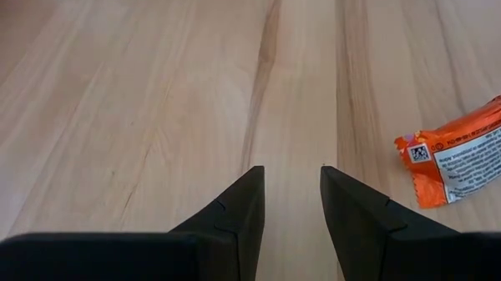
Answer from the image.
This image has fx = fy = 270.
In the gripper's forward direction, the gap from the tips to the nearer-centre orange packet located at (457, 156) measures 0.018 meters.
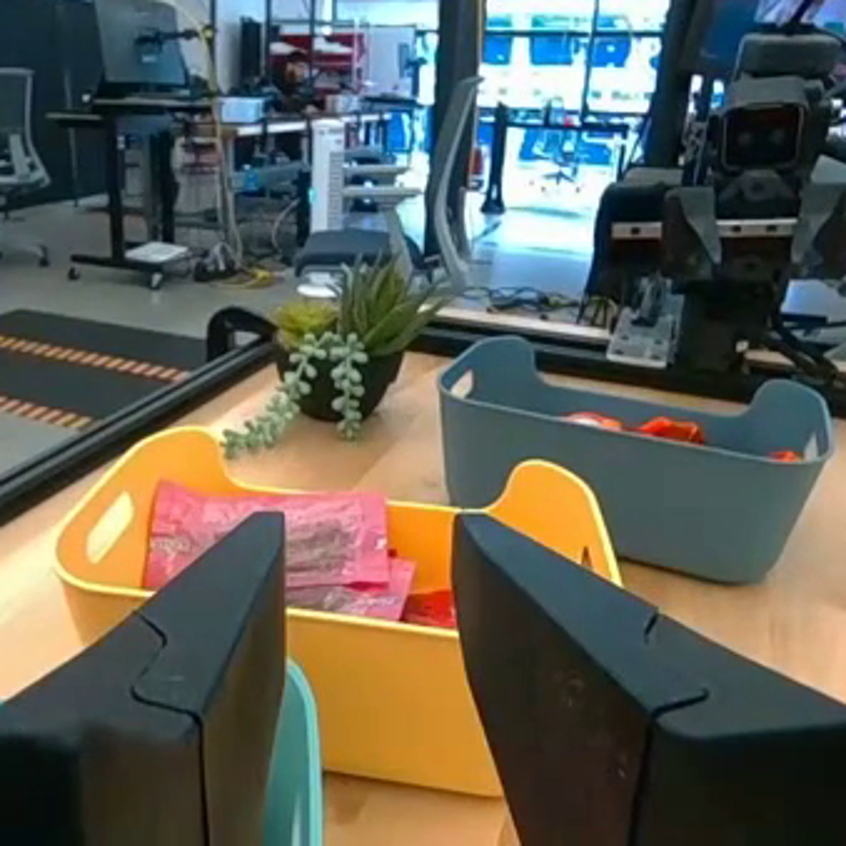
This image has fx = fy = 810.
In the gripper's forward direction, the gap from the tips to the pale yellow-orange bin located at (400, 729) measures 0.120 meters.
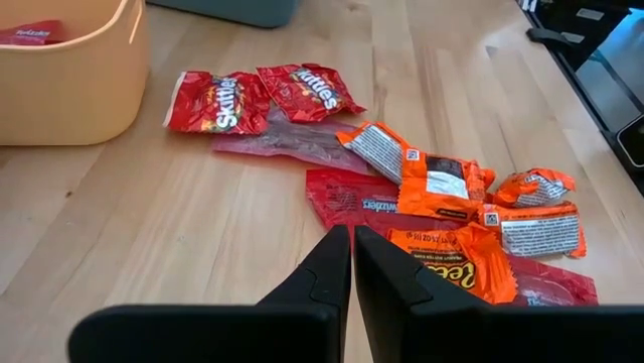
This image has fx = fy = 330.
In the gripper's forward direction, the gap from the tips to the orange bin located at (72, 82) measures 0.082 meters.
